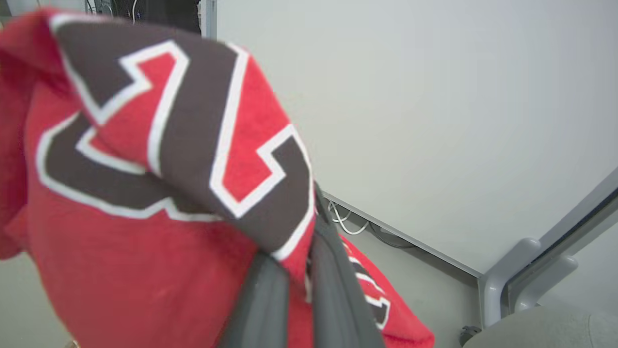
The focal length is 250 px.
* **nearer item, the surface at <415, 168> vs the surface at <360, 17>:** the surface at <360, 17>
* **the surface at <516, 95> camera range:** 18 inches
* **the surface at <440, 79> observed depth:** 20 inches
* **camera-to-surface at <502, 48> distance:** 17 inches
* **the surface at <462, 75> z-depth:** 19 inches
